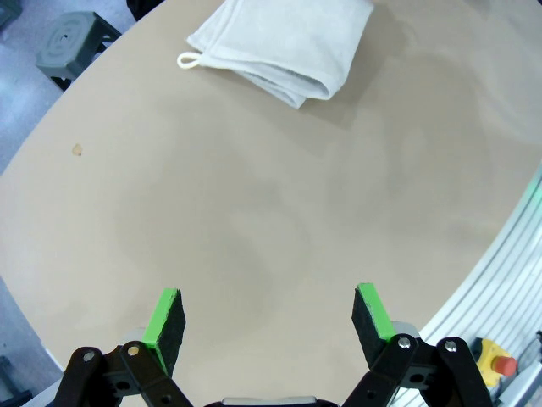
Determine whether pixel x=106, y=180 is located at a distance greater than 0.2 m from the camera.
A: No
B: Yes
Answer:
B: Yes
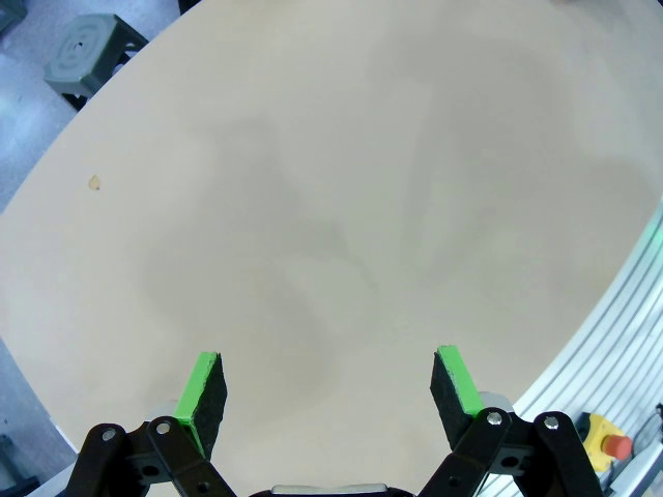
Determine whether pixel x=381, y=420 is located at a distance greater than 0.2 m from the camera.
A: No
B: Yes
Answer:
B: Yes
